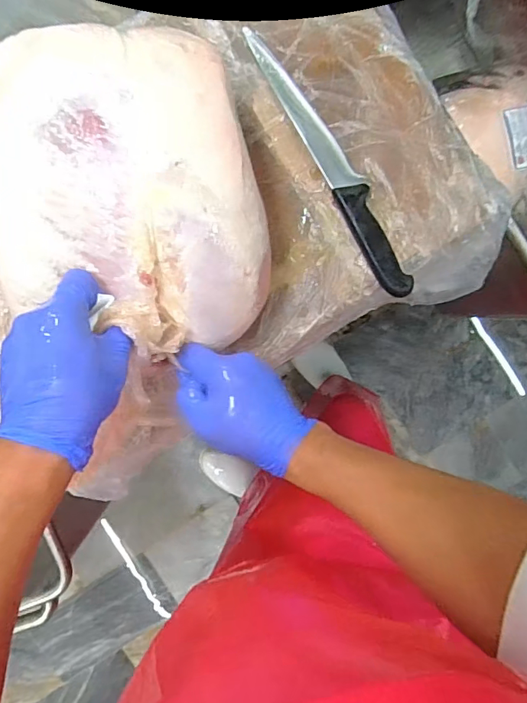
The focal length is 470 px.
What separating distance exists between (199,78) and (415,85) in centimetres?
26.1

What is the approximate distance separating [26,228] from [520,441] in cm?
129.3

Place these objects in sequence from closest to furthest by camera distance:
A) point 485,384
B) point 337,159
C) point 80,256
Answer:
1. point 80,256
2. point 337,159
3. point 485,384

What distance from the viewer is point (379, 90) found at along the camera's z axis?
1.689 feet

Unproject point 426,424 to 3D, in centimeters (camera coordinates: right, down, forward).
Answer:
(43.9, 19.7, 127.3)

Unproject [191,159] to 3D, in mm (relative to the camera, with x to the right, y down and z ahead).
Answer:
(-56, -151, 370)

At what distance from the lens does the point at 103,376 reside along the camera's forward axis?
0.33m

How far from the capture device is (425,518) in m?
0.33

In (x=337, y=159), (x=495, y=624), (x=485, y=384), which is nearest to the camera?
(x=495, y=624)

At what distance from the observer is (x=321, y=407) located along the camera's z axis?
96.7cm

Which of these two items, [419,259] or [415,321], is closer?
[419,259]

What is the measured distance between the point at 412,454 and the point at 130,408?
1040 mm

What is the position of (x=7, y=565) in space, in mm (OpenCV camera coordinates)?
(-143, 120, 264)

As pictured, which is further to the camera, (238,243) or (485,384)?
(485,384)

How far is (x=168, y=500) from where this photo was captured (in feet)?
4.26

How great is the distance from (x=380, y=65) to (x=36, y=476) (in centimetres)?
52.1

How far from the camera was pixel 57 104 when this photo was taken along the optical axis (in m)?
0.36

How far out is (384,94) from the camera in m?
0.52

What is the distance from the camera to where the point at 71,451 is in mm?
297

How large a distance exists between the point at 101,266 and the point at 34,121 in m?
0.12

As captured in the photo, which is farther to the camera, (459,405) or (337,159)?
(459,405)

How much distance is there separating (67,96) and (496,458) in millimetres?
1288

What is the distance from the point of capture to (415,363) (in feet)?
4.18
